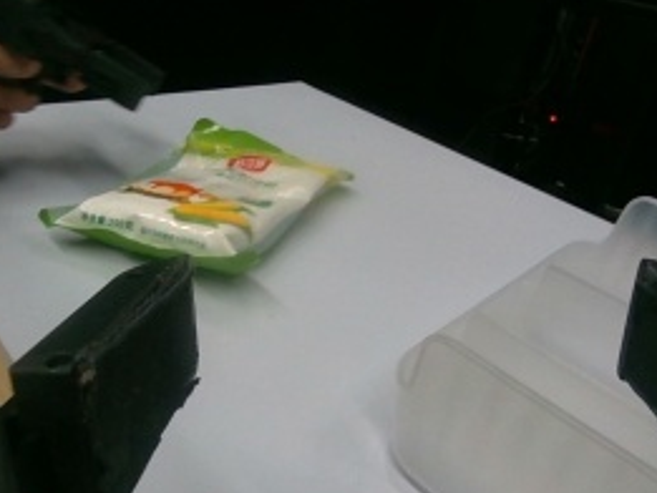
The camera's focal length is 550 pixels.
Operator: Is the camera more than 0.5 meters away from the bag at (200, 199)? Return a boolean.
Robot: false
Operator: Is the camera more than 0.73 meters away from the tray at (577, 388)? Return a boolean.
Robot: false
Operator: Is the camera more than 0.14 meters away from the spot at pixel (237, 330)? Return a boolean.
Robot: true
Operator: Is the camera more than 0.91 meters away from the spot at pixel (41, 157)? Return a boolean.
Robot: false
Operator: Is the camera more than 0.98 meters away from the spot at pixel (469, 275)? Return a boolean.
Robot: false
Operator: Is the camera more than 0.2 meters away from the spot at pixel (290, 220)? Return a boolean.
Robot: true
